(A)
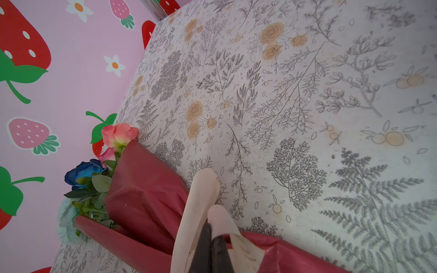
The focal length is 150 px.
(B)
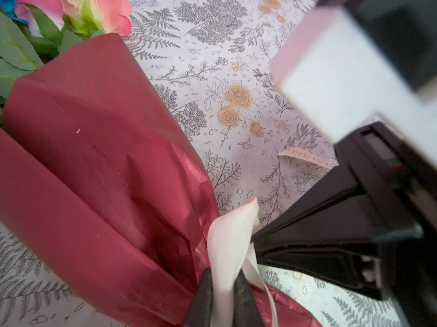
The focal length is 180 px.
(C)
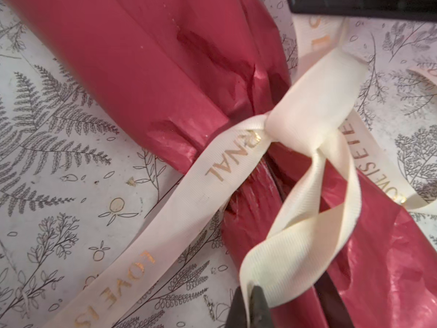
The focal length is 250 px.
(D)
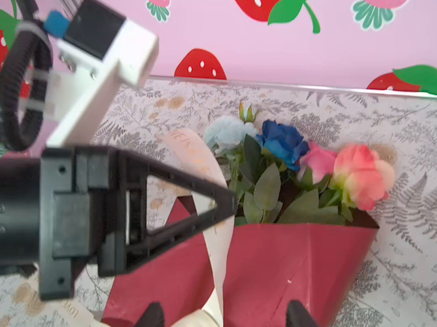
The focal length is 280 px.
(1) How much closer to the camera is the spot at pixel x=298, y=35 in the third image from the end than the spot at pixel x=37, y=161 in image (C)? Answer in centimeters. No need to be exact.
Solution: 12 cm
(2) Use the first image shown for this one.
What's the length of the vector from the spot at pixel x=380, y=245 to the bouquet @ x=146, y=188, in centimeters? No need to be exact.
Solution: around 24 cm
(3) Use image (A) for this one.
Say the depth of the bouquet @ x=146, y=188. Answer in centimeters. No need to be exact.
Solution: around 20 cm
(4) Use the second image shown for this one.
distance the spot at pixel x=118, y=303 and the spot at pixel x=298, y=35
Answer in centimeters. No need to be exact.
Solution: around 14 cm
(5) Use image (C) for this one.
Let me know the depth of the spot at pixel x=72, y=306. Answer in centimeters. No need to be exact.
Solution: around 15 cm
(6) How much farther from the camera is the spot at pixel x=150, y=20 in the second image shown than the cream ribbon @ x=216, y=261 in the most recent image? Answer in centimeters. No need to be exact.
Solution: 9 cm
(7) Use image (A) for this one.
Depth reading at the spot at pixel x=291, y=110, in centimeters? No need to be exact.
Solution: around 20 cm
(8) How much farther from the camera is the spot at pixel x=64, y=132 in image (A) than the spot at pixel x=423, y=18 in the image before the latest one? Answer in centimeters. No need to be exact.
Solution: 34 cm
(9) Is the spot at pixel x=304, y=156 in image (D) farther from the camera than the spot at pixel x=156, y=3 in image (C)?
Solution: yes
